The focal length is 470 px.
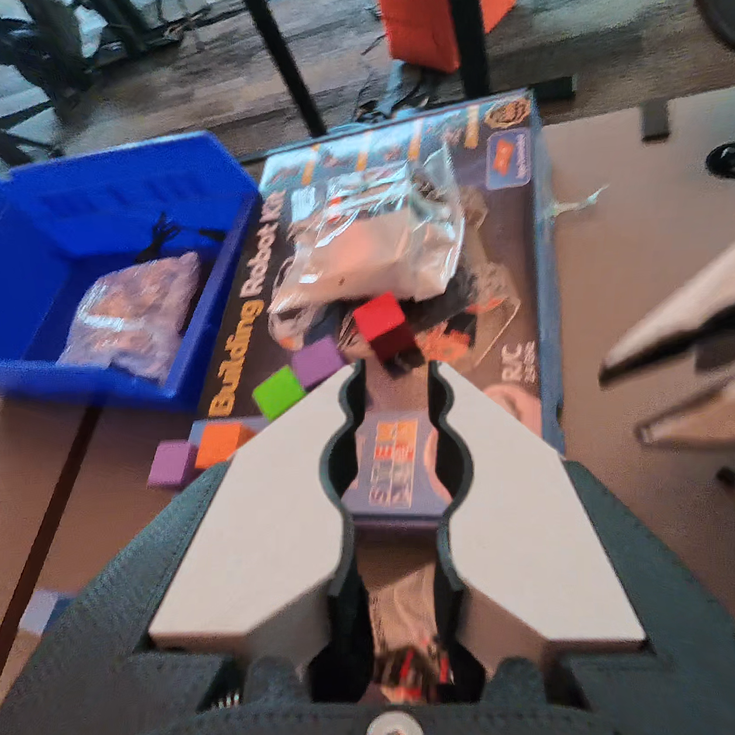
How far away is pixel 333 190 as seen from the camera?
1.112ft

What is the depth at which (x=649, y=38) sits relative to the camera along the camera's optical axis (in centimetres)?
146.8

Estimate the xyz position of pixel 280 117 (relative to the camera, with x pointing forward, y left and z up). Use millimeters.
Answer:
(1995, 324, 959)

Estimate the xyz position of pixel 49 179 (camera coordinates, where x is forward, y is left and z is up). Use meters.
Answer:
(0.492, 0.297, 0.173)

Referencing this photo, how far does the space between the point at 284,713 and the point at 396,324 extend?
22.3 cm

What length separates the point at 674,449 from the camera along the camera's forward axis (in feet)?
0.831

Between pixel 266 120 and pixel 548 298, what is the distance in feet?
6.613

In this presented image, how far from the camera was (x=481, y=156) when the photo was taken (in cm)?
33.8

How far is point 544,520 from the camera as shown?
0.076 m

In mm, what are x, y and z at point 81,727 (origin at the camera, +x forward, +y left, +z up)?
(52, 32, -42)

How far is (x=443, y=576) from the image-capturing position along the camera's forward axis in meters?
0.070

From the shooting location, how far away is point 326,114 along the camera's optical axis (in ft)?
6.194

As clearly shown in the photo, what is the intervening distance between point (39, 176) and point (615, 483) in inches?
22.13

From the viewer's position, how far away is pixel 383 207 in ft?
0.976

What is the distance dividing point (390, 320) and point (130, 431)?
0.911ft

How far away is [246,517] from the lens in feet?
0.264
